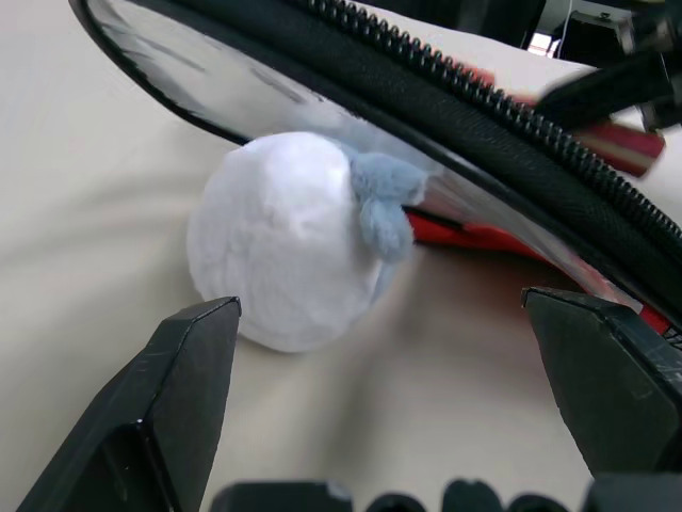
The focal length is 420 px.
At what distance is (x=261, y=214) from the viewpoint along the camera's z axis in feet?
0.358

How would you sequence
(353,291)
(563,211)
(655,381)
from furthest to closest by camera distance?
(353,291), (563,211), (655,381)

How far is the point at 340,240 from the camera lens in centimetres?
11.1

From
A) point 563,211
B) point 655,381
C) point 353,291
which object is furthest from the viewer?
point 353,291

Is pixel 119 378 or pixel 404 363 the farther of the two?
pixel 404 363

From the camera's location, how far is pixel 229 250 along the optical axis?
0.386ft

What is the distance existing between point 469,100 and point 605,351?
0.052 meters

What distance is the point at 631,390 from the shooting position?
66 mm

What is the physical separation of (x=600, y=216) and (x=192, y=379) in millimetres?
86

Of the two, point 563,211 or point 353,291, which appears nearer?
point 563,211

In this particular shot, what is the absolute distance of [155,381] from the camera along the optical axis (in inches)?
2.54

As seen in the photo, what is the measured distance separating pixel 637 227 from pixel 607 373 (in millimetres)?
35

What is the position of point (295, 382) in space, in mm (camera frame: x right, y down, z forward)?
(-15, 42, 141)

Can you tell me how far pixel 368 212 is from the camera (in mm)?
108

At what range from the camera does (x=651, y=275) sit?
9.2 cm

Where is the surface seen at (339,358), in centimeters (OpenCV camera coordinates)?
(0.0, 3.6, 15.0)

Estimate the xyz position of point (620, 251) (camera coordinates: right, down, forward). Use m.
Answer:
(0.060, -0.001, 0.090)

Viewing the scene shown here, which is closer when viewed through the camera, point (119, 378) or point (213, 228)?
point (119, 378)

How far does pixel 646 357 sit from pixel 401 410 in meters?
0.088

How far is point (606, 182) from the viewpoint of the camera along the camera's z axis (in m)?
0.084

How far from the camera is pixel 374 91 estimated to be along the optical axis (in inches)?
3.13

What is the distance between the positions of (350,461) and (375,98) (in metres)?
0.102
